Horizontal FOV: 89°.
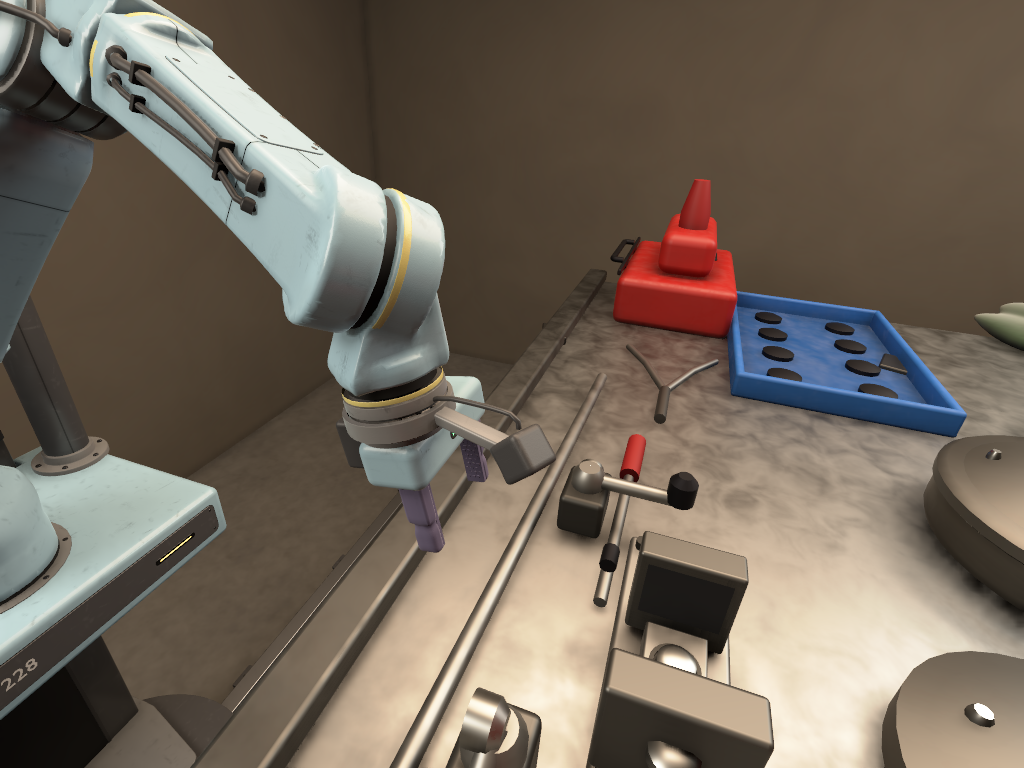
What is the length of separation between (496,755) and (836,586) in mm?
501

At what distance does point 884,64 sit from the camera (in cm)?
196.7

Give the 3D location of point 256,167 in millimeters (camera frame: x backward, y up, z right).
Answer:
(-271, 113, -134)

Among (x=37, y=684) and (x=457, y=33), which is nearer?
(x=37, y=684)

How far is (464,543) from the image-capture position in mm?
681

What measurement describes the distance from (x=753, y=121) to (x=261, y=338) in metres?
2.301

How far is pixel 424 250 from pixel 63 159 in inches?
13.85

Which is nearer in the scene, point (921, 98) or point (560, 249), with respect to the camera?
point (921, 98)

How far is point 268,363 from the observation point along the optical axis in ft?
7.716

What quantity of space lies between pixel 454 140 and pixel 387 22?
23.64 inches

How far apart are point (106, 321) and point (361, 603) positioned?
1.621 m

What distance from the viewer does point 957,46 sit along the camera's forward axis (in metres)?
1.882

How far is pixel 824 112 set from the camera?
6.852 feet

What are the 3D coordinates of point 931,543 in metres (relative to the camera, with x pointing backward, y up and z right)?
(-0.723, -0.222, 0.584)

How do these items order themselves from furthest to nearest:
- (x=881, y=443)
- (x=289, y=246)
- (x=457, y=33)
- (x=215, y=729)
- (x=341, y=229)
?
(x=457, y=33)
(x=215, y=729)
(x=881, y=443)
(x=289, y=246)
(x=341, y=229)

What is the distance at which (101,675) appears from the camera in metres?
0.936

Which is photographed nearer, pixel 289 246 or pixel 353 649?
pixel 289 246

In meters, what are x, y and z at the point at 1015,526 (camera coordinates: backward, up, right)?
(-0.631, -0.173, 0.612)

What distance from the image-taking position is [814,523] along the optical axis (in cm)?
74.7

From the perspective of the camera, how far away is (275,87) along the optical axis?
6.846 feet

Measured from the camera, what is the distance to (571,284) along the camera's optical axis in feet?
9.012

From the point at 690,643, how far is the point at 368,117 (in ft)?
9.432

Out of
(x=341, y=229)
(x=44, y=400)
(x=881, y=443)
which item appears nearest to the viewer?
(x=341, y=229)
